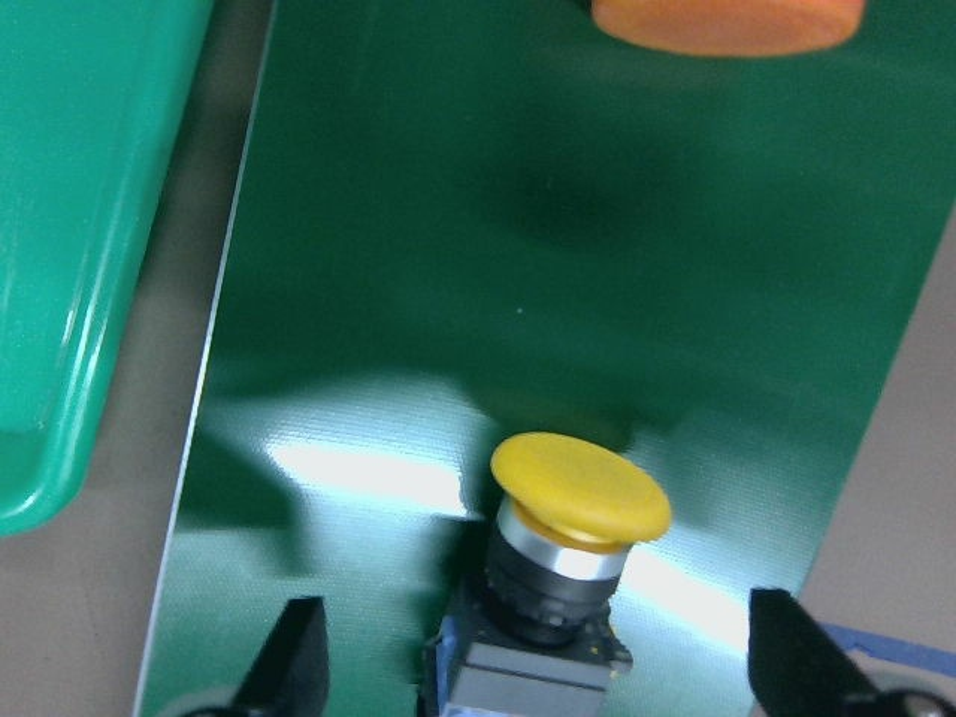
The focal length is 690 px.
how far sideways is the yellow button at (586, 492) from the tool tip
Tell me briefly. Close to 0.9 cm right.
